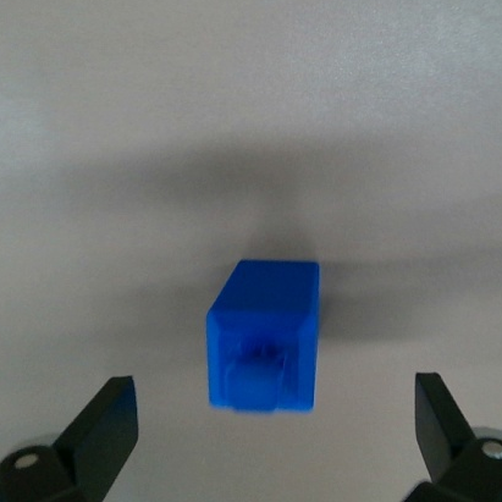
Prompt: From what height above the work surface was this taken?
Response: It's 9.6 inches up.

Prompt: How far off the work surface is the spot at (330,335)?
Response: It's 0.0 inches up.

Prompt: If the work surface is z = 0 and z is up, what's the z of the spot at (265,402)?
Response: It's 3.1 inches up.

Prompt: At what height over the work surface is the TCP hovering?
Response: The tips are 4.1 inches up.

